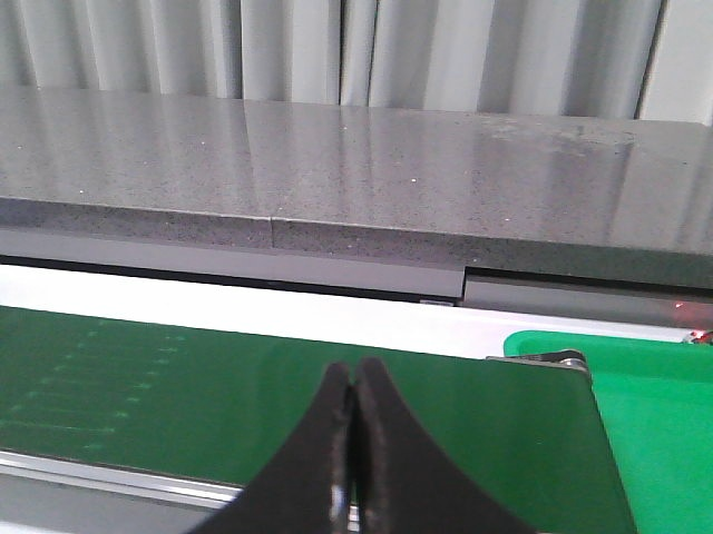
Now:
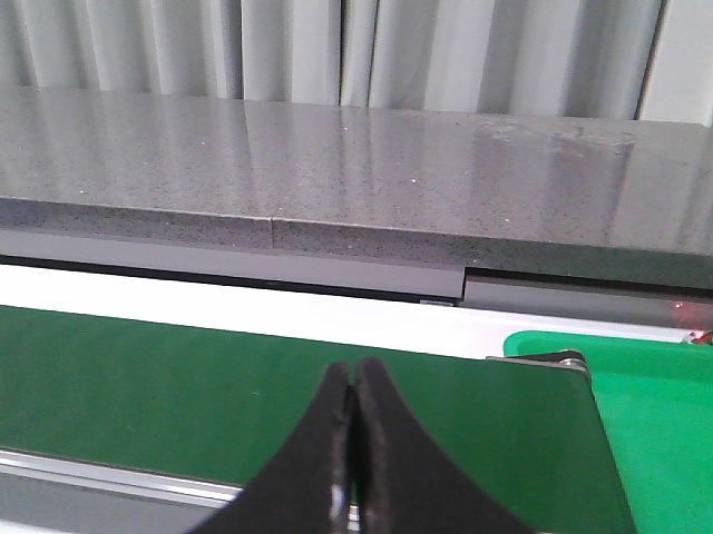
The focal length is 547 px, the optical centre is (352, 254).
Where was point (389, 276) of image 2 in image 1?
[389, 276]
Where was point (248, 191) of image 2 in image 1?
[248, 191]
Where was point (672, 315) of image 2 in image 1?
[672, 315]
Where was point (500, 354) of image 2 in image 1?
[500, 354]
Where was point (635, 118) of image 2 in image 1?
[635, 118]
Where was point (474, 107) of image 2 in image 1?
[473, 106]
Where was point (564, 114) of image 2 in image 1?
[564, 113]
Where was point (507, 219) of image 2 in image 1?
[507, 219]
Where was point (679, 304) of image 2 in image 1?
[679, 304]
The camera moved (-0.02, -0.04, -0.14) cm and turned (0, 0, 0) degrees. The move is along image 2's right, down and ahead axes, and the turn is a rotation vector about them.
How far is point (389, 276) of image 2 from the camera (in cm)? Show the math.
Same point in image 1: (389, 276)
Lens distortion: small
Without the rotation = (389, 276) rotated by (0, 0, 0) degrees = (389, 276)
Parallax in x = 389 - 389 = 0 px, too small to triangulate
Depth ≈ 63.1 cm
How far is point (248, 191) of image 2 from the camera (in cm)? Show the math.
Same point in image 1: (248, 191)
Lens distortion: small
Without the rotation = (248, 191) rotated by (0, 0, 0) degrees = (248, 191)
Parallax in x = 248 - 248 = 0 px, too small to triangulate
Depth ≈ 68.2 cm
